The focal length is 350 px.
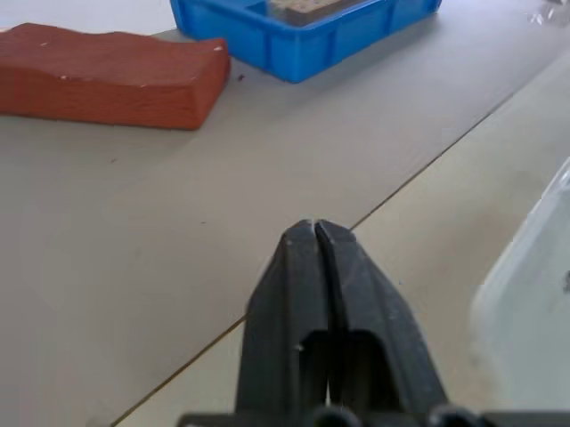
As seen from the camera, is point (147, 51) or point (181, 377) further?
point (147, 51)

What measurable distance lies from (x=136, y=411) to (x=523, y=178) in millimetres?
311

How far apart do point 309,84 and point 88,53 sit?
22.0 centimetres

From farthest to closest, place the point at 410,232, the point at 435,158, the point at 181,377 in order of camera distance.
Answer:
the point at 435,158
the point at 410,232
the point at 181,377

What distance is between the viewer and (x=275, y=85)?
0.383 m

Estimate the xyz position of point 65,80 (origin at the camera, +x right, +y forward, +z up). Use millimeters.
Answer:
(-183, 291, 113)

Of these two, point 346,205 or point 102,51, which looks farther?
point 102,51

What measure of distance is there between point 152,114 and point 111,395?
0.717 feet

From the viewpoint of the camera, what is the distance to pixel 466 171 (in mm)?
287

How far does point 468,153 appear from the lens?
305 mm

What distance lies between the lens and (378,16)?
1.334ft

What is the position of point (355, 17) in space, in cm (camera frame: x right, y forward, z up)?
(7.6, 37.1, 21.1)

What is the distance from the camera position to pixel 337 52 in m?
0.391

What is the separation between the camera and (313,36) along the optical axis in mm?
337

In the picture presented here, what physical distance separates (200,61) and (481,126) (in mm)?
271

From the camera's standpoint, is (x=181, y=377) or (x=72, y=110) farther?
(x=72, y=110)

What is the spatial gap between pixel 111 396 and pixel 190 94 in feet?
0.736

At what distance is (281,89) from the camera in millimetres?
377

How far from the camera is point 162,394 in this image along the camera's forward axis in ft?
0.555

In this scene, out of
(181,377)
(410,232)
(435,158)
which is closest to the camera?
(181,377)

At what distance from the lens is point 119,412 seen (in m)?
0.163

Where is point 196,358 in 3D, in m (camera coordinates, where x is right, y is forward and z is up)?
(-0.046, 0.184, -0.076)

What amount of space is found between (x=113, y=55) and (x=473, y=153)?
34.0 centimetres
